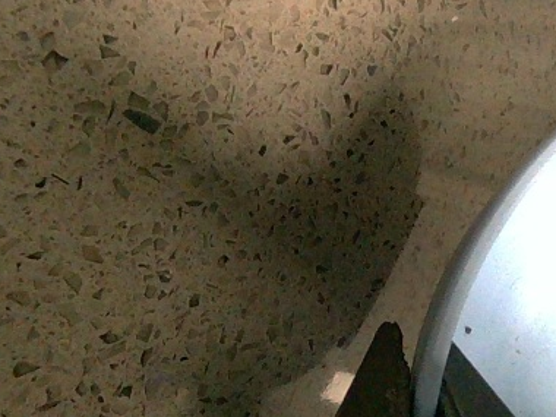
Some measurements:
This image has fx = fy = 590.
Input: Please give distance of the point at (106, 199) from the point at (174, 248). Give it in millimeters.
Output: Around 14 millimetres.
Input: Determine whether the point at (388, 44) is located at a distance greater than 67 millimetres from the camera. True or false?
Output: True.
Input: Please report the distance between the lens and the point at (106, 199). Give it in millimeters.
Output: Around 91 millimetres.
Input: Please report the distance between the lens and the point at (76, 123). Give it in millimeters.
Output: Around 87 millimetres.
